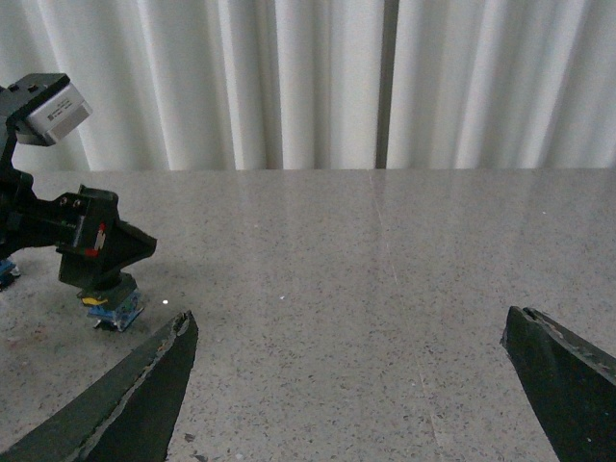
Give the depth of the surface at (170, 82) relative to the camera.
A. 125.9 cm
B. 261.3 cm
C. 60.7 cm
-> C. 60.7 cm
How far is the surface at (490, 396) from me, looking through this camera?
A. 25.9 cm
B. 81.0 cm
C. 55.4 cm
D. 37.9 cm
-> A. 25.9 cm
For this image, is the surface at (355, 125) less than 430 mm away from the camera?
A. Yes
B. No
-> B. No
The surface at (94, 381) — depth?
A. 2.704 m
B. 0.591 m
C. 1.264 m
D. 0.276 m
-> D. 0.276 m
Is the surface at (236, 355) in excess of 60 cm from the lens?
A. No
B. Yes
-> A. No
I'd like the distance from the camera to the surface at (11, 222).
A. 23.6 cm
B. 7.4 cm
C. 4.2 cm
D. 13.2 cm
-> A. 23.6 cm
